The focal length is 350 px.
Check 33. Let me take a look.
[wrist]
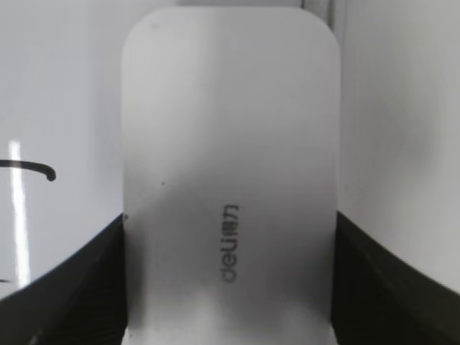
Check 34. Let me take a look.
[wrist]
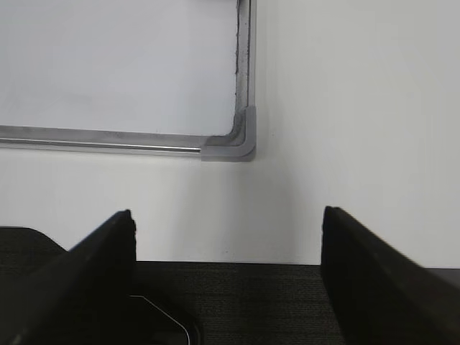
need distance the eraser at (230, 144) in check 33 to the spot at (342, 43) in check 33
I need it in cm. Roughly 9.3 centimetres in a straight line.
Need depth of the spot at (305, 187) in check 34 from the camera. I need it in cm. 30.2 centimetres, roughly.
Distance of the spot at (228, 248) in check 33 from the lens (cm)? The spot at (228, 248) in check 33 sits about 9.7 centimetres away.
